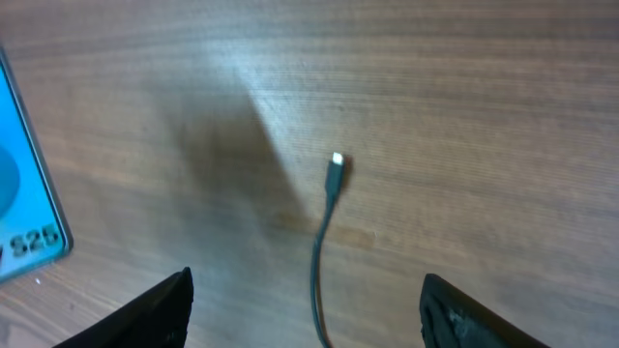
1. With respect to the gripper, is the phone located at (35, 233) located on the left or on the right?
left
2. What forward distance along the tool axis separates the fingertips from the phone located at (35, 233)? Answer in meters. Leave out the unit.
0.049
